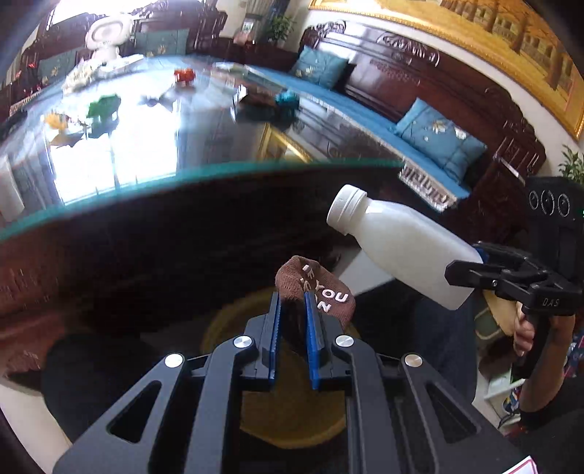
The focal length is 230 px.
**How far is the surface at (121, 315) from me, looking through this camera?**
~23.0 cm

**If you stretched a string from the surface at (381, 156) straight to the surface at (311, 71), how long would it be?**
~156.3 cm

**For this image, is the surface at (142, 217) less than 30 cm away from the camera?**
Yes

